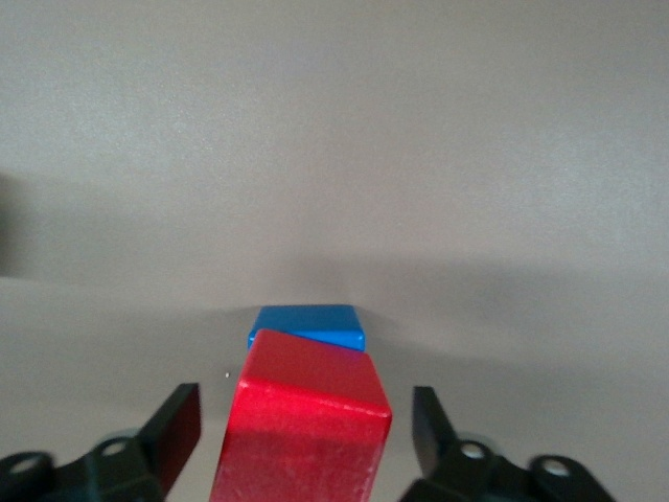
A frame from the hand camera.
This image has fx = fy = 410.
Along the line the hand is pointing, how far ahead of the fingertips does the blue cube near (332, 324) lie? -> 2.2 cm
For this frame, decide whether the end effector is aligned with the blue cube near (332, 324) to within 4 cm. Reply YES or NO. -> YES
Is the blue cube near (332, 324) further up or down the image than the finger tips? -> up
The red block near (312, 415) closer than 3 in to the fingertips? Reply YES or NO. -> YES
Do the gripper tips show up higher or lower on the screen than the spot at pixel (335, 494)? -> higher
